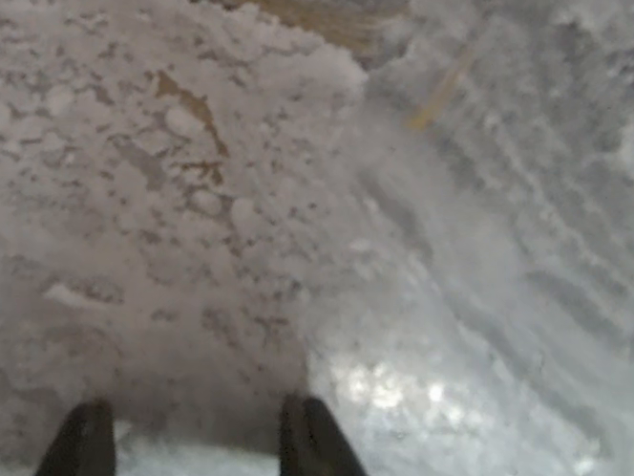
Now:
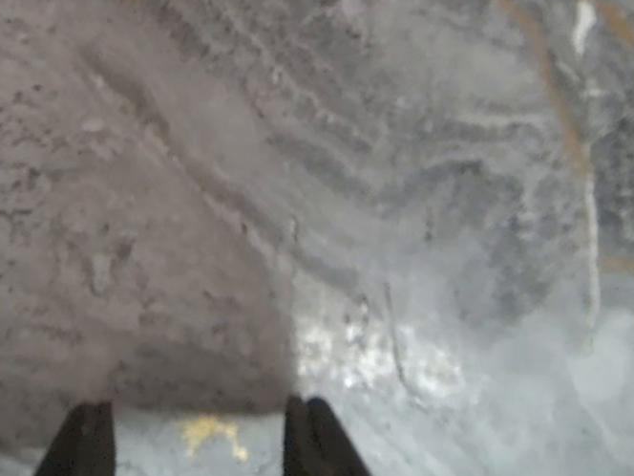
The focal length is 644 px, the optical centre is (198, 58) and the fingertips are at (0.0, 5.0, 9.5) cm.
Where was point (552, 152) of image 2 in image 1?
out of view
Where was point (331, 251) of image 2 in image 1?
[573, 388]
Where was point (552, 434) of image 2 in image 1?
out of view
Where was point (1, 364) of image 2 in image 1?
[234, 462]
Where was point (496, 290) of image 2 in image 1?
out of view
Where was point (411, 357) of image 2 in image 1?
out of view
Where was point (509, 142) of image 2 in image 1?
out of view
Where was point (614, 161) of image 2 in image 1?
out of view
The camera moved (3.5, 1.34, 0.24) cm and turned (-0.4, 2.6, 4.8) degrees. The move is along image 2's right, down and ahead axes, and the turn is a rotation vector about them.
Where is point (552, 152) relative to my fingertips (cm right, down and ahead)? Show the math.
In image 1: out of view, so can't triangulate
Estimated depth ~ 9.6 cm
Right of the camera = (x - centre x) * depth / focal length = (552 - 198) * 9.6 / 644 = 5.3 cm
Down from the camera = (y - centre y) * depth / focal length = (152 - 58) * 9.6 / 644 = 1.4 cm
Offset = (right, down, depth) - fingertips = (5.3, 1.4, 9.6) - (0.0, 5.0, 9.5) = (5.3, -3.6, 0.1) cm
Would closing now pinch that exact spot? no
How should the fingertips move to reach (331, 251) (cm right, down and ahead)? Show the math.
In image 1: (573, 388)
Lens distortion: small
Corrected for the turn = (573, 388) rotated by (0.4, -2.6, -4.8) degrees = (559, 344)
Parallax in x = 559 - 331 = 228 px
Pixels from centre = 559 - 198 = 361 px
Depth = (focal length * move right - pixels from centre * move ahead) / parallax = (644 * 3.5 - 361 * 0.24) / 228 = (2254 - 86.64) / 228 = 2167.36 / 228 = 9.5 cm
Right of the camera = (x - centre x) * depth / focal length = (331 - 198) * 9.5 / 644 = 2.0 cm
Down from the camera = (y - centre y) * depth / focal length = (251 - 58) * 9.5 / 644 = 2.8 cm
Offset = (right, down, depth) - fingertips = (2.0, 2.8, 9.5) - (0.0, 5.0, 9.5) = (2.0, -2.2, 0.0) cm
Would closing now pinch that exact spot? no
